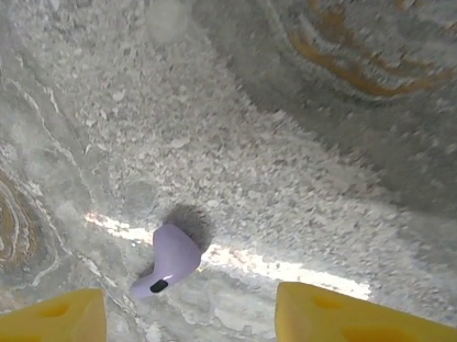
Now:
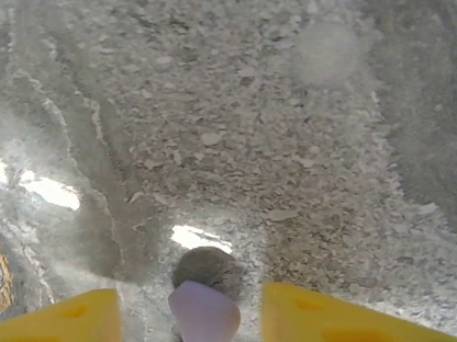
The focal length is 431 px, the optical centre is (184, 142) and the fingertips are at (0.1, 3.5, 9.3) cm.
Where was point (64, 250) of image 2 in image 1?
[58, 198]
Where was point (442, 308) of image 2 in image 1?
[328, 201]
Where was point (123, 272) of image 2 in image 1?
[95, 208]
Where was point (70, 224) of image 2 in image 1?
[56, 177]
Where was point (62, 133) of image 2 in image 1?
[37, 113]
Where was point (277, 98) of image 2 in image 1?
[148, 57]
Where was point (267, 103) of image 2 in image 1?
[143, 63]
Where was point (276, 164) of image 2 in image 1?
[163, 105]
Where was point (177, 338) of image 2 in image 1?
[145, 260]
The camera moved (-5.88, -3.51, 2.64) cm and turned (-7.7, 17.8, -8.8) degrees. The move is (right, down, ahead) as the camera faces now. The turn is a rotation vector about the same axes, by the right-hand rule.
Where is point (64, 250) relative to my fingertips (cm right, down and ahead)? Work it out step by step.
Same point in image 1: (58, 198)
Lens distortion: small
Corrected for the turn = (58, 198) rotated by (7.7, -17.8, 8.8) degrees = (-110, 109)
Disparity in x = -110 - 64 = -174 px
Pixels from centre = -110 - 184 = -294 px
Depth = (focal length * move right - pixels from centre * move ahead) / disparity = (431 * (-5.88) - (-294) * 2.64) / (-174) = (-2534.28 - (-776.16)) / (-174) = -1758.12 / (-174) = 10.1 cm
Right of the camera = (x - centre x) * depth / focal length = (64 - 184) * 10.1 / 431 = -2.8 cm
Down from the camera = (y - centre y) * depth / focal length = (250 - 142) * 10.1 / 431 = 2.5 cm
Offset = (right, down, depth) - fingertips = (-2.8, 2.5, 10.1) - (0.1, 3.5, 9.3) = (-2.9, -1.0, 0.8) cm
Is that point where the fingertips would close? maybe
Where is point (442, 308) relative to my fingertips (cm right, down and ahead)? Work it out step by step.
Same point in image 1: (328, 201)
Lens distortion: small
Corrected for the turn = (328, 201) rotated by (7.7, -17.8, 8.8) degrees = (183, 151)
Disparity in x = 183 - 442 = -259 px
Pixels from centre = 183 - 184 = -1 px
Depth = (focal length * move right - pixels from centre * move ahead) / disparity = (431 * (-5.88) - (-1) * 2.64) / (-259) = (-2534.28 - (-2.64)) / (-259) = -2531.64 / (-259) = 9.8 cm
Right of the camera = (x - centre x) * depth / focal length = (442 - 184) * 9.8 / 431 = 5.9 cm
Down from the camera = (y - centre y) * depth / focal length = (308 - 142) * 9.8 / 431 = 3.8 cm
Offset = (right, down, depth) - fingertips = (5.9, 3.8, 9.8) - (0.1, 3.5, 9.3) = (5.8, 0.3, 0.5) cm
Is that point where the fingertips would close? no
